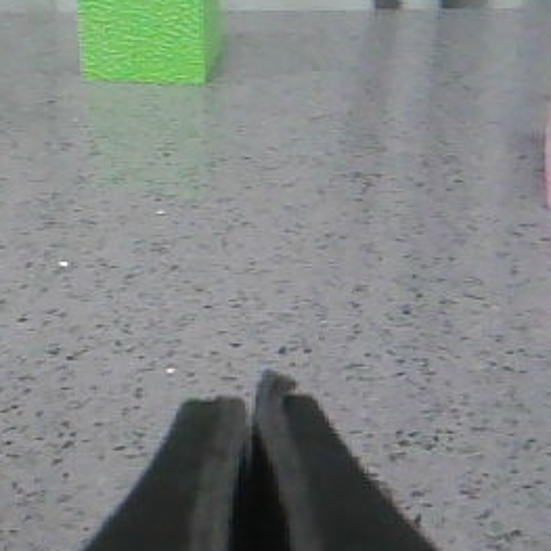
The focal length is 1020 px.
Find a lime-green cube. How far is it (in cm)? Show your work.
Pixel: (149, 11)
Endpoints: (78, 7), (218, 7)
Size in pixels = 218 − 78 = 140 px
Physical size ≈ 6.8 cm
Depth = focal length × physical size ÷ size in pixels = 1020 × 6.8 ÷ 140 = 49.5 cm
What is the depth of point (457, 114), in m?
0.466
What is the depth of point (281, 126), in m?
0.451
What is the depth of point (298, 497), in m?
0.092
